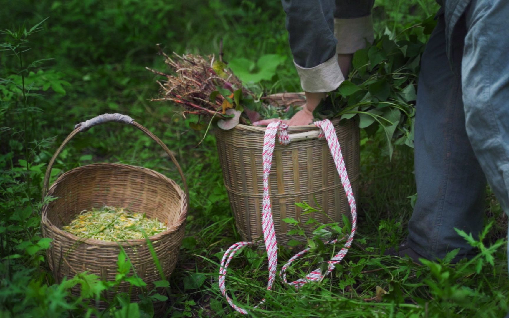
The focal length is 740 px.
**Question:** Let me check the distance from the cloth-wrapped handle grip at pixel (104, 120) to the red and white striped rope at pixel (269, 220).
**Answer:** 0.50 m

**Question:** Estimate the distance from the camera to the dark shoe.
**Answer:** 1.94 m

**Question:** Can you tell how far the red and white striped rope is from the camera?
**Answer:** 1.94 m

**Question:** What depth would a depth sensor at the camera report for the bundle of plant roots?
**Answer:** 1.99 m

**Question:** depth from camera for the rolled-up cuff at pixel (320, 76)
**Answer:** 1.85 m

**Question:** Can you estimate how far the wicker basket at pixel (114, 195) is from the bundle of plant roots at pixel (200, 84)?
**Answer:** 0.42 m

